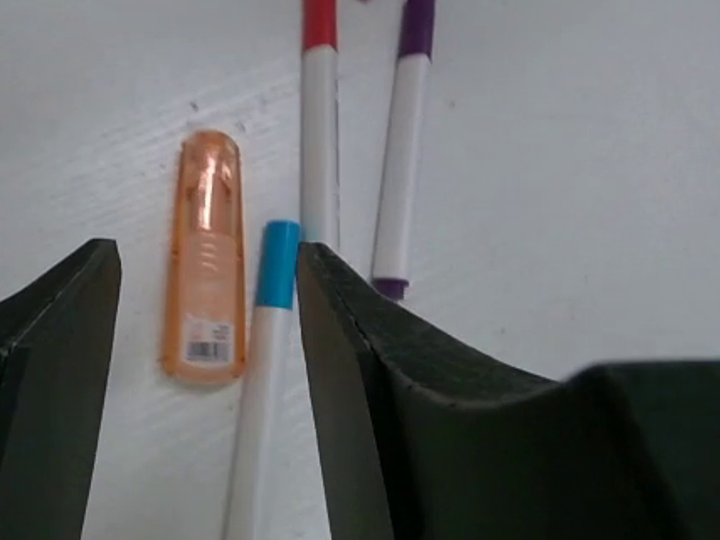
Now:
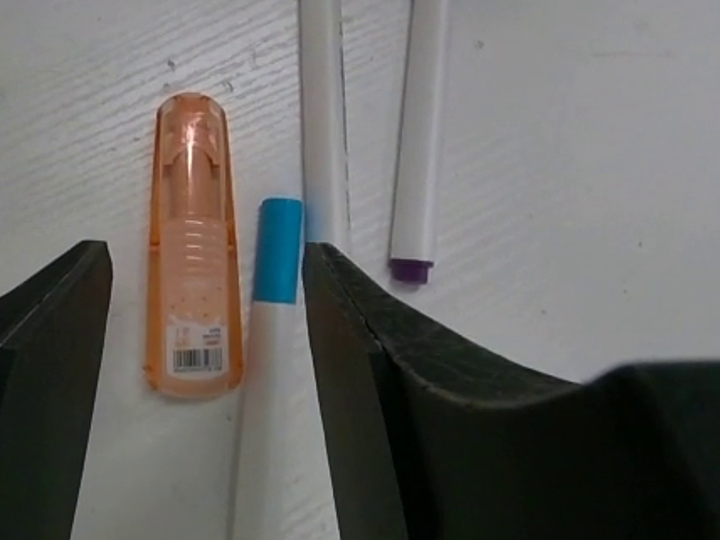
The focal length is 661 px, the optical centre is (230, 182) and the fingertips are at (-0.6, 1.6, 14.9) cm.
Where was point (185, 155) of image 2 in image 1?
[205, 180]
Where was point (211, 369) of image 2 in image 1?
[219, 359]
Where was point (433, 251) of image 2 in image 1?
[408, 273]
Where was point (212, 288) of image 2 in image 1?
[223, 291]
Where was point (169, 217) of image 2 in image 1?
[188, 231]
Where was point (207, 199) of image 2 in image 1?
[222, 217]
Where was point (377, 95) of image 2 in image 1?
[365, 141]
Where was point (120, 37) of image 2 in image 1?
[152, 82]
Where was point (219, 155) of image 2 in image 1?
[233, 183]
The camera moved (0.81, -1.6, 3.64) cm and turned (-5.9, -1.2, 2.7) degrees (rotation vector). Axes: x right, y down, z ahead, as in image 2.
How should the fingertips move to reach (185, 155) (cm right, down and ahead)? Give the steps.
Same point in image 1: (205, 180)
Lens distortion: small
With the camera's turn undone = (205, 180) rotated by (5.9, 1.2, -2.7) degrees = (217, 113)
Disparity in y = 113 − 155 = -42 px
Pixels from centre = 113 − 182 = -69 px
Depth = (focal length × move down − pixels from centre × move ahead) ÷ disparity = (661 × (-1.6) − (-69) × 3.64) ÷ (-42) = (-1057.6 − (-251.16)) ÷ (-42) = -806.44 ÷ (-42) = 19.2 cm
Right of the camera = (x − centre x) × depth ÷ focal length = (185 − 230) × 19.2 ÷ 661 = -1.3 cm
Down from the camera = (y − centre y) × depth ÷ focal length = (155 − 182) × 19.2 ÷ 661 = -0.8 cm
Offset = (right, down, depth) − fingertips = (-1.3, -0.8, 19.2) − (-0.6, 1.6, 14.9) = (-0.7, -2.4, 4.3) cm
Would closing now pinch that exact spot? no
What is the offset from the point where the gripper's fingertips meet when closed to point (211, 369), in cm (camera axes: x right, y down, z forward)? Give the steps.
Same point in image 1: (219, 359)
Lens distortion: small
With the camera's turn undone = (219, 359) rotated by (5.9, 1.2, -2.7) degrees = (240, 288)
Disparity in y = 288 − 369 = -81 px
Pixels from centre = 288 − 182 = 106 px
Depth = (focal length × move down − pixels from centre × move ahead) ÷ disparity = (661 × (-1.6) − 106 × 3.64) ÷ (-81) = (-1057.6 − 385.84) ÷ (-81) = -1443.44 ÷ (-81) = 17.8 cm
Right of the camera = (x − centre x) × depth ÷ focal length = (211 − 230) × 17.8 ÷ 661 = -0.5 cm
Down from the camera = (y − centre y) × depth ÷ focal length = (369 − 182) × 17.8 ÷ 661 = 5.0 cm
Offset = (right, down, depth) − fingertips = (-0.5, 5.0, 17.8) − (-0.6, 1.6, 14.9) = (0.1, 3.4, 2.9) cm
Would closing now pinch that exact spot? no
